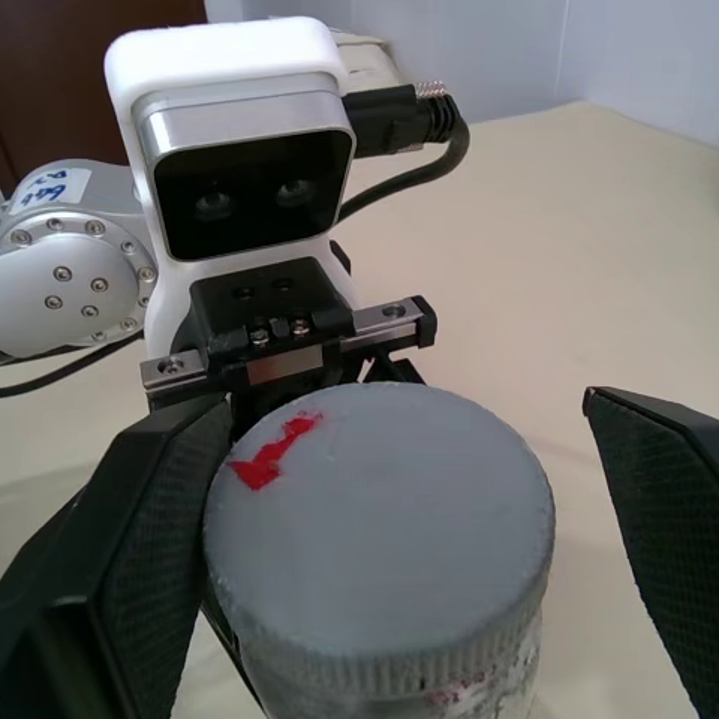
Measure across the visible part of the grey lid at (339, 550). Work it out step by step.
Real size ~ 4.4 cm
Opposite edges: (205, 550), (551, 550)
Size in the image = 551 - 205 = 346 px
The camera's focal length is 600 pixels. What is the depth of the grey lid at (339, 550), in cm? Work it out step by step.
Depth = focal length * real size / size in the image = 600 * 4.4 / 346 = 7.6 cm
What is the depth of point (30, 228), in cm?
19.9
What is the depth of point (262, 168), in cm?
12.2
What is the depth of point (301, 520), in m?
0.079
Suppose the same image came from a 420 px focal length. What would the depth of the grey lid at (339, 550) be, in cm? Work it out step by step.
Depth = focal length * real size / size in the image = 420 * 4.4 / 346 = 5.3 cm
